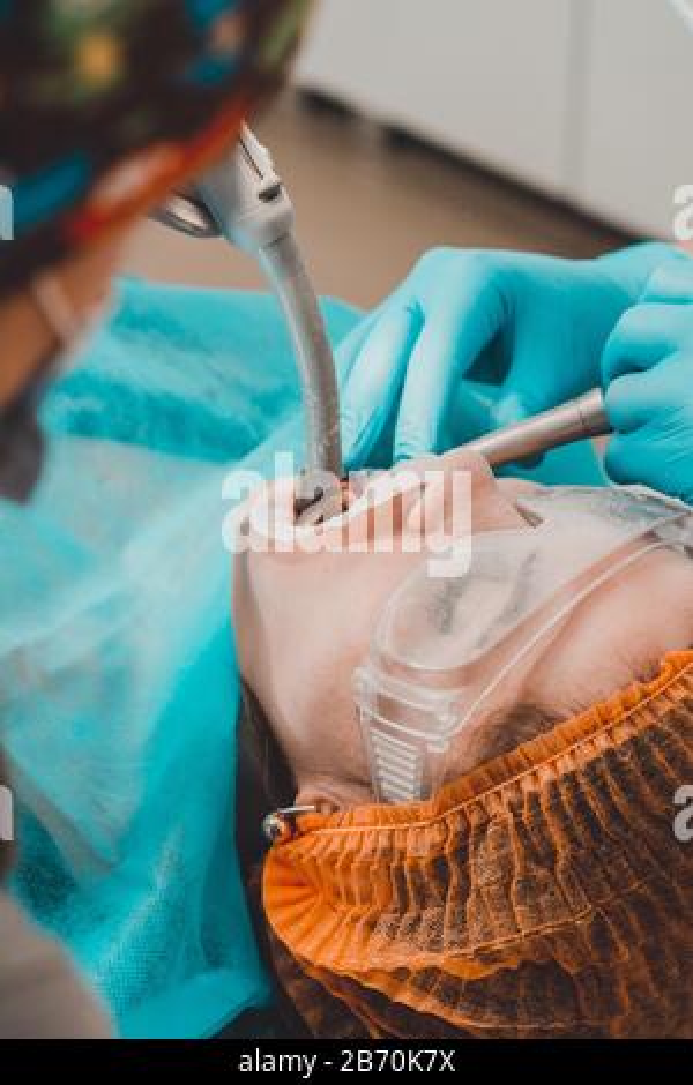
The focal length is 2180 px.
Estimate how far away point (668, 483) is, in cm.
70.3
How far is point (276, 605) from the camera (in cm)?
66.9
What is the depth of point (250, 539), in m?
0.675
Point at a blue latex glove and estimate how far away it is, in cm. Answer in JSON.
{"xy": [481, 342], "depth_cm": 76.7}
